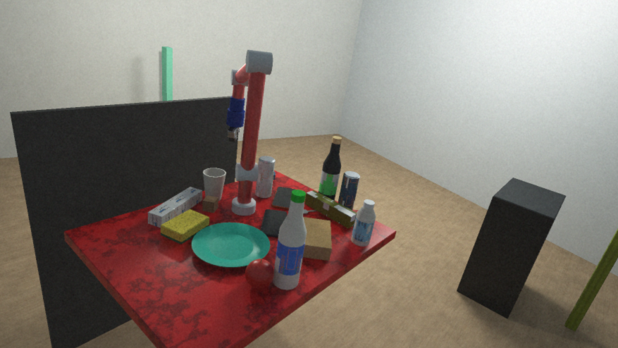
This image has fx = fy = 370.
How much is the distance from the block located at 210,203 to the box located at 330,208?
=> ~0.364 meters
How much is the distance from the sponge located at 184,226 to the spot at 378,209?
=> ~1.940 meters
How much is the distance from the spot at 255,250 to the bottle located at 291,244?
=> ~0.189 meters
How much is the distance from the spot at 3,289 to the spot at 447,228?
=> ~2.478 meters
